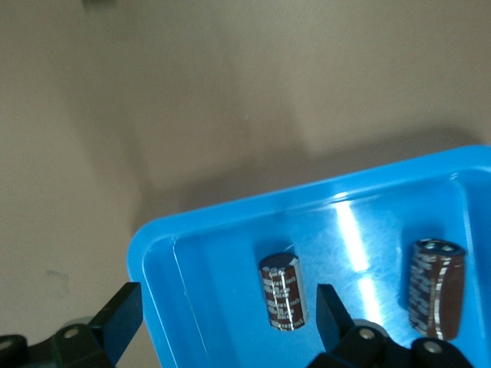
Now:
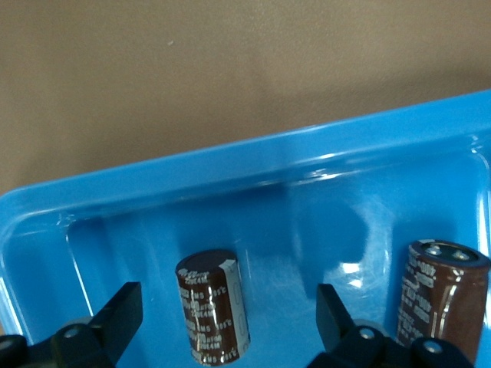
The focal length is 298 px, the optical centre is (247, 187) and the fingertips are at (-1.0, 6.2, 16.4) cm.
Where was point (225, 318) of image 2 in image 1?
[295, 298]
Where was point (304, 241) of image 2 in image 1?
[341, 245]
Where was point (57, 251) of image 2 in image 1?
[168, 259]
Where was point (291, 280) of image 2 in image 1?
[333, 271]
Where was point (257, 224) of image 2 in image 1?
[308, 235]
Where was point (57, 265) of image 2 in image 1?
[168, 268]
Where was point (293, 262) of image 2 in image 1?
[334, 259]
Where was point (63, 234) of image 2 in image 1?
[171, 247]
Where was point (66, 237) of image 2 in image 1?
[173, 248]
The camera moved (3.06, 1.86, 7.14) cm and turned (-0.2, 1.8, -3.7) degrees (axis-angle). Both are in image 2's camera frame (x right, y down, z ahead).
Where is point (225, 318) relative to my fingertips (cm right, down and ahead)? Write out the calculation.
Same point in image 1: (295, 298)
Lens distortion: small
With the camera's turn undone = (295, 298) rotated by (0.2, -1.8, 3.7) degrees = (278, 299)
Parallax in x = 278 - 225 = 53 px
Pixels from centre = 278 - 247 = 31 px
Depth = (focal length * move right - pixels from centre * move ahead) / parallax = (298 * 3.06 - 31 * 7.14) / 53 = (911.88 - 221.34) / 53 = 690.54 / 53 = 13.0 cm
Right of the camera = (x - centre x) * depth / focal length = (225 - 247) * 13.0 / 298 = -1.0 cm
Down from the camera = (y - centre y) * depth / focal length = (318 - 187) * 13.0 / 298 = 5.7 cm
From the fingertips = (right, down, depth) - fingertips = (-1.0, 5.7, 13.0) - (-1.0, 6.2, 16.4) = (0.0, -0.5, -3.4) cm
Between the fingers? maybe
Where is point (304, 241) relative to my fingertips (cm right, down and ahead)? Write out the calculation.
Same point in image 1: (341, 245)
Lens distortion: small
With the camera's turn undone = (341, 245) rotated by (0.2, -1.8, 3.7) degrees = (327, 249)
Parallax in x = 327 - 304 = 23 px
Pixels from centre = 327 - 247 = 80 px
Depth = (focal length * move right - pixels from centre * move ahead) / parallax = (298 * 3.06 - 80 * 7.14) / 23 = (911.88 - 571.2) / 23 = 340.68 / 23 = 14.8 cm
Right of the camera = (x - centre x) * depth / focal length = (304 - 247) * 14.8 / 298 = 2.8 cm
Down from the camera = (y - centre y) * depth / focal length = (241 - 187) * 14.8 / 298 = 2.7 cm
From the fingertips = (right, down, depth) - fingertips = (2.8, 2.7, 14.8) - (-1.0, 6.2, 16.4) = (3.8, -3.5, -1.6) cm
Between the fingers? no
